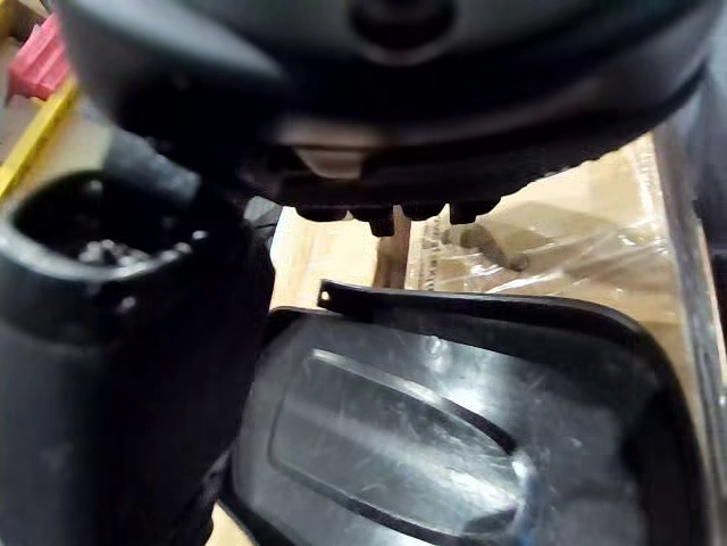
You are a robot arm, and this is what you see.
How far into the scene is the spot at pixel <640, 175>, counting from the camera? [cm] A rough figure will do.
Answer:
12 cm
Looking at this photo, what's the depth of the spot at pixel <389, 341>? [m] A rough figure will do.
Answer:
0.14 m
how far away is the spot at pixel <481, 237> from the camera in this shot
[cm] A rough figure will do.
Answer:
15 cm
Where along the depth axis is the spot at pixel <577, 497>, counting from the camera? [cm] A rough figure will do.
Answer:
9 cm
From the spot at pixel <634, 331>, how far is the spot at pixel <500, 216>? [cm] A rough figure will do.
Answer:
7 cm
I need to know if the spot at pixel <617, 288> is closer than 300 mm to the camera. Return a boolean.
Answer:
True
